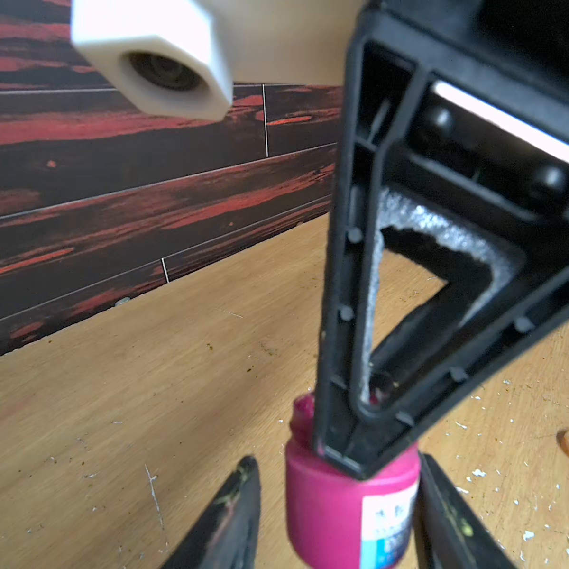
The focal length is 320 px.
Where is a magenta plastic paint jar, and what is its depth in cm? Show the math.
Pixel: (349, 518)
Endpoints: (286, 481), (418, 481)
Apparent span = 418 − 286 = 132 px
True span ≈ 3.3 cm
Depth = focal length × true span ÷ apparent span = 320 × 3.3 ÷ 132 = 8.0 cm
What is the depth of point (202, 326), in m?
0.429
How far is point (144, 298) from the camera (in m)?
0.480
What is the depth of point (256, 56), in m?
0.079
